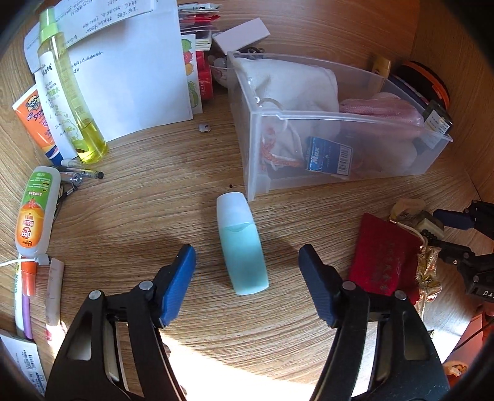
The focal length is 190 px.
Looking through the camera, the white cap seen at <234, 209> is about 12.2 centimeters away.
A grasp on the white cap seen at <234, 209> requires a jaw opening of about 2.2 centimeters.
